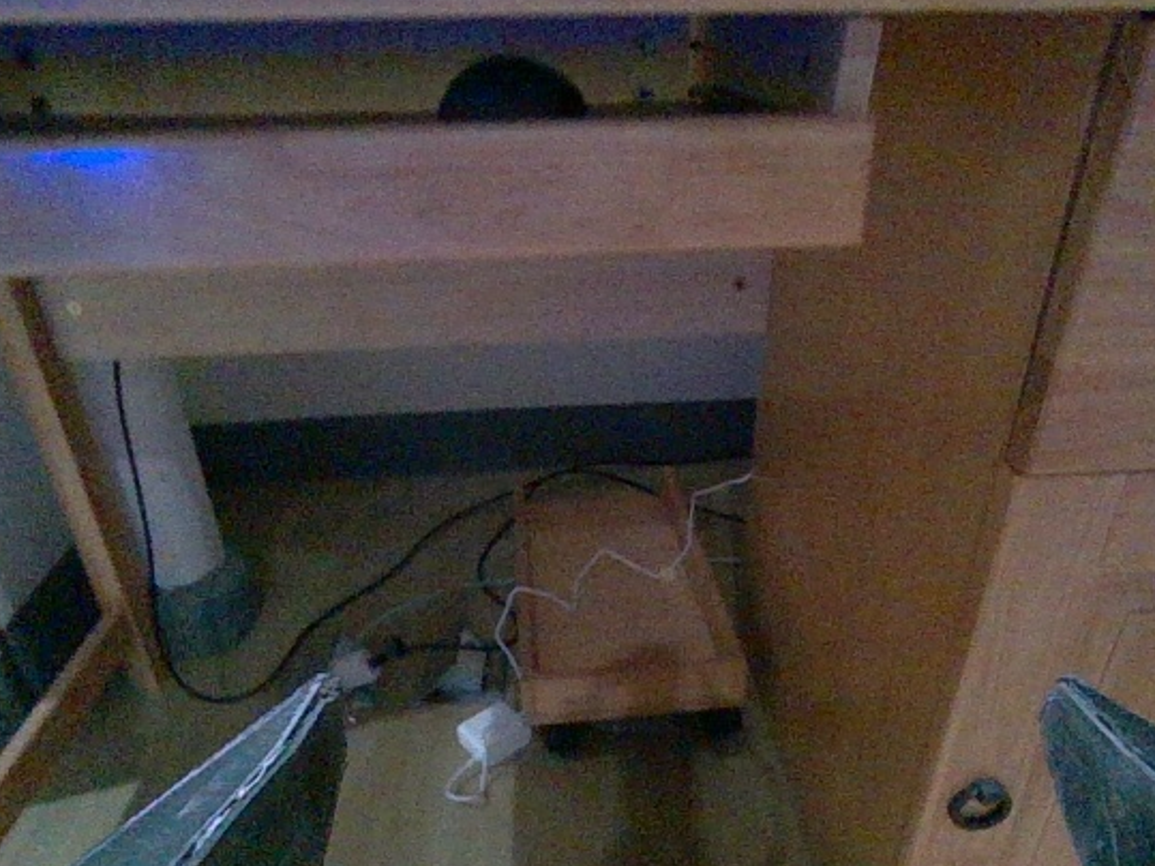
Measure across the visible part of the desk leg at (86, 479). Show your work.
Real size ~ 5.5 cm
Edges: (55, 492), (107, 472)
Size in the image = sqrt((107 - 55)**2 + (492 - 472)**2) = 56 px
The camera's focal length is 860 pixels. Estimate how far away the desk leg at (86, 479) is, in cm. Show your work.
Distance = focal length * real size / size in the image = 860 * 5.5 / 56 = 84.5 cm
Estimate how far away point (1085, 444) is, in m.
0.425
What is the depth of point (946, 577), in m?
0.512
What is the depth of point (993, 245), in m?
0.425
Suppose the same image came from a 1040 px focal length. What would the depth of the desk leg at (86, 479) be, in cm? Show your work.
Distance = focal length * real size / size in the image = 1040 * 5.5 / 56 = 102.1 cm
